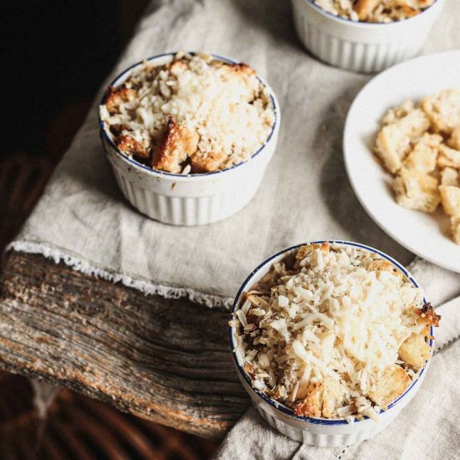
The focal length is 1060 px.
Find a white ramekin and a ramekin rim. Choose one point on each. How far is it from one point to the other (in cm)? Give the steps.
White ramekin: at (319, 425), depth ~ 47.1 cm
Ramekin rim: at (280, 405), depth ~ 47.3 cm
Offset in the image plane ~ 1.9 cm
Depth offset = 47.3 - 47.1 = 0.2 cm
Total distance = sqrt(offset in the image plane**2 + depth offset**2) = sqrt(1.9**2 + 0.2**2) = 1.9 cm
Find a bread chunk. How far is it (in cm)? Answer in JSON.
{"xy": [400, 138], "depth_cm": 59.9}
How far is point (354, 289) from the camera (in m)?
0.484
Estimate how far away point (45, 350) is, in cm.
55.5
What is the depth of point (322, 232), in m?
0.594
